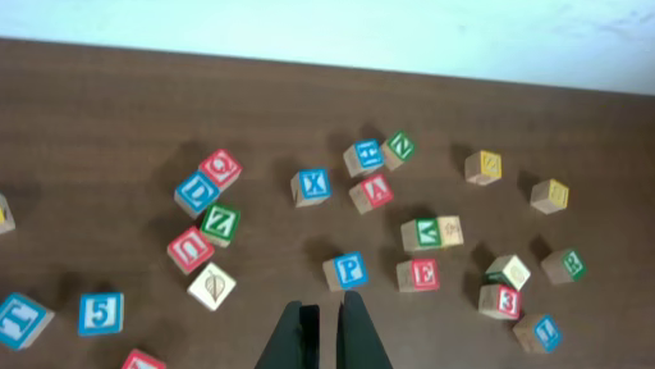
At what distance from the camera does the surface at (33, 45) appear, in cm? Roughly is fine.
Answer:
40 centimeters.
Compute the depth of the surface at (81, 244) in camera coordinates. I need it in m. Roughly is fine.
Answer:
0.37 meters.
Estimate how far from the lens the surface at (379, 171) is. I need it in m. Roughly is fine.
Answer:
0.50 meters.
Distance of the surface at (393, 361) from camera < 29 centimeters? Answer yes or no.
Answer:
No.
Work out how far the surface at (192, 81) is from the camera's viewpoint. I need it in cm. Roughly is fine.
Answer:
45 centimeters.
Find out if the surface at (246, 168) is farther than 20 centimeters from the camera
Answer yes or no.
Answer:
Yes.
